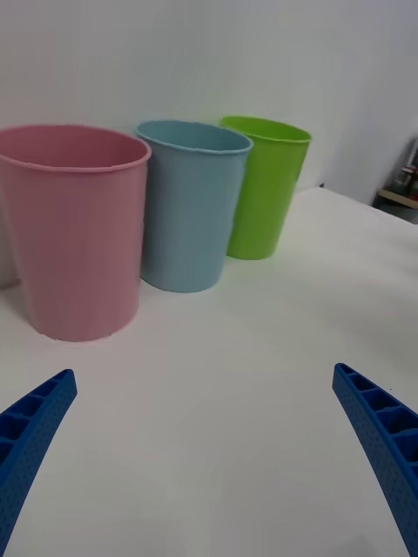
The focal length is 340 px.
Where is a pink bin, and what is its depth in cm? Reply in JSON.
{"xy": [74, 218], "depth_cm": 32.8}
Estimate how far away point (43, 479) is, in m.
0.29
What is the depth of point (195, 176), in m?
0.42
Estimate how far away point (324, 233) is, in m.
0.78
